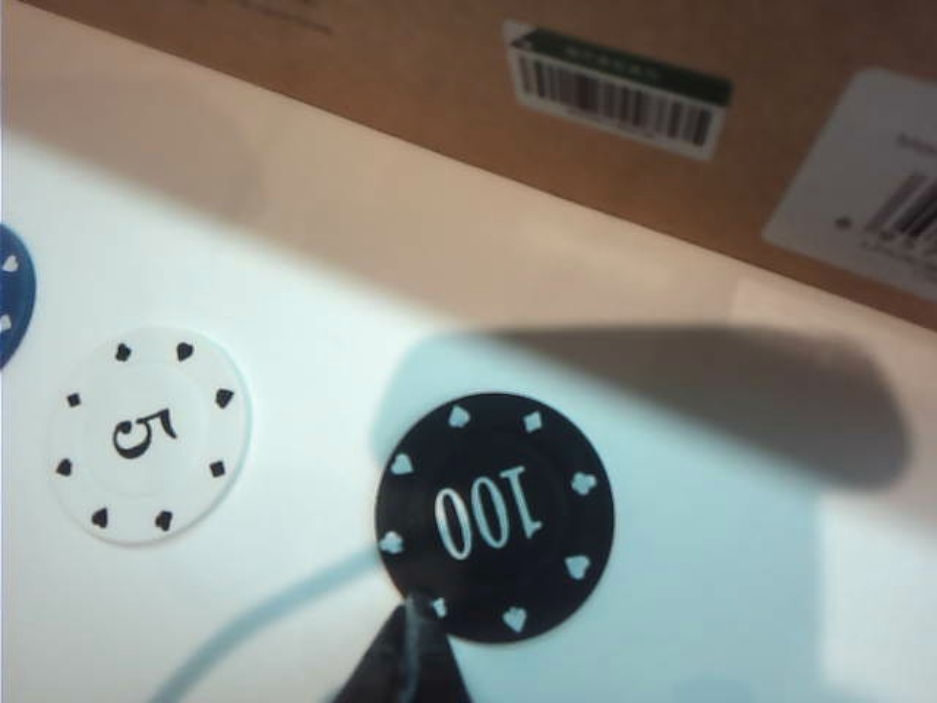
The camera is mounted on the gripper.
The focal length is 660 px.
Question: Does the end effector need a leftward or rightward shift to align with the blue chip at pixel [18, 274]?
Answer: Left

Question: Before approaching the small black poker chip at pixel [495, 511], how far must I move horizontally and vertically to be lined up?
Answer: Right: 0.5 inches, then up: 0.2 inches

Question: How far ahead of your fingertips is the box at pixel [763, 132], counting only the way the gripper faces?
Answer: ~0.7 inches

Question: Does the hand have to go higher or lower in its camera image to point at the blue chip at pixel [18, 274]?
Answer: Up

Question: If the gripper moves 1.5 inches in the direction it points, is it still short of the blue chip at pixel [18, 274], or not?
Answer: Yes

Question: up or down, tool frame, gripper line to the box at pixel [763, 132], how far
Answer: Up: 2.5 inches

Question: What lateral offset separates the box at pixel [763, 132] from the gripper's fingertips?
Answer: Right: 1.6 inches

